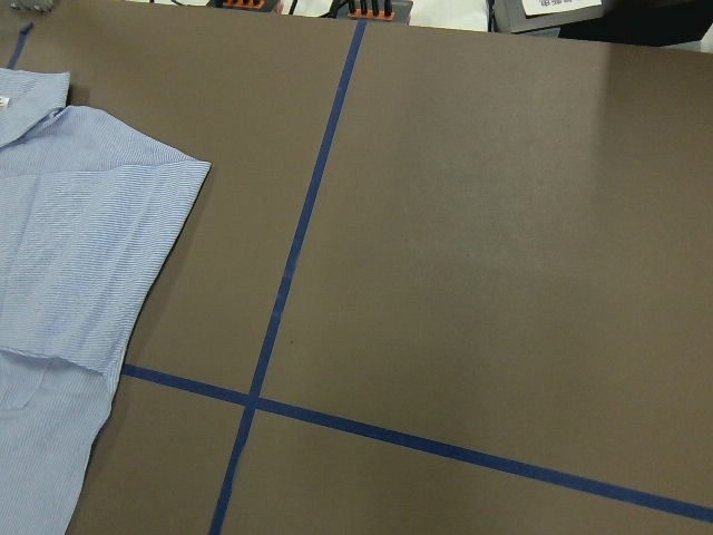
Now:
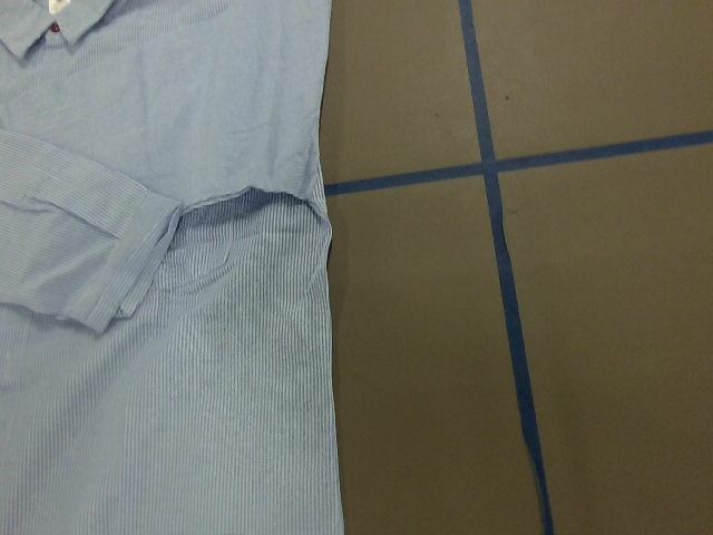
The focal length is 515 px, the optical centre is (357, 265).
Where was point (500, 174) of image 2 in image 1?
[257, 411]
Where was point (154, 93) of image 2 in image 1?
[33, 225]
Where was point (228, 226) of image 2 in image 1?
[40, 373]
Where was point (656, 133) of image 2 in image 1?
[387, 421]
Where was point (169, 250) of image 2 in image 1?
out of view
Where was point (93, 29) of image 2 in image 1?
[11, 145]
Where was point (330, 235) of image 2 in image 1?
[107, 415]
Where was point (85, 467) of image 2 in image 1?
out of view
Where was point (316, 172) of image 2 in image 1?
[119, 354]
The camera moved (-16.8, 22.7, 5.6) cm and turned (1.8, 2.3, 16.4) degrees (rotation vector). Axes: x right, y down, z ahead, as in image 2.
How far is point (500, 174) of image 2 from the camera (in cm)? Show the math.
Match in image 1: (257, 411)
Lens distortion: small
Without the rotation = (257, 411) rotated by (-1.8, -2.3, -16.4) degrees = (283, 455)
Shift in y = 455 - 174 = 281 px
Pixels from centre = 455 - 265 = 190 px
Depth = (focal length * move down - pixels from centre * move ahead) / shift = (515 * 22.7 - 190 * 5.6) / 281 = (11690.5 - 1064) / 281 = 10626.5 / 281 = 37.8 cm
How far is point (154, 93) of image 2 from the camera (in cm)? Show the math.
Match in image 1: (33, 225)
Lens distortion: small
Without the rotation = (33, 225) rotated by (-1.8, -2.3, -16.4) degrees = (8, 339)
Shift in y = 339 - 93 = 246 px
Pixels from centre = 339 - 265 = 74 px
Depth = (focal length * move down - pixels from centre * move ahead) / shift = (515 * 22.7 - 74 * 5.6) / 246 = (11690.5 - 414.4) / 246 = 11276.1 / 246 = 45.8 cm
